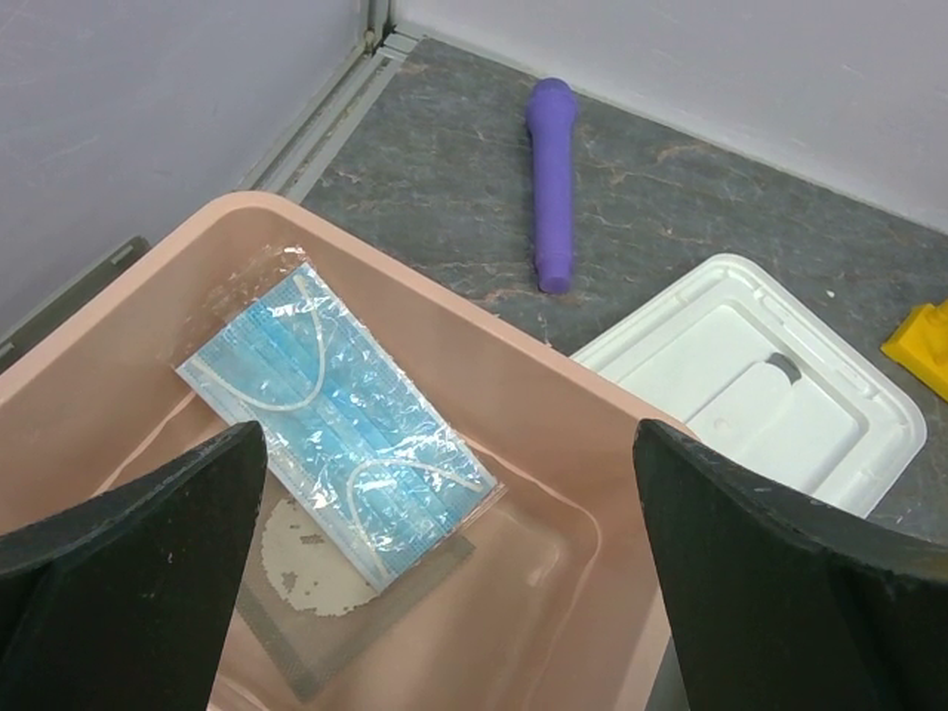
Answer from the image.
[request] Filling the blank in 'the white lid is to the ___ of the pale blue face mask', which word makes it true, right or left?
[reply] right
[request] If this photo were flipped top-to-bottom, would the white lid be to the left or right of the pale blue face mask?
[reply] right
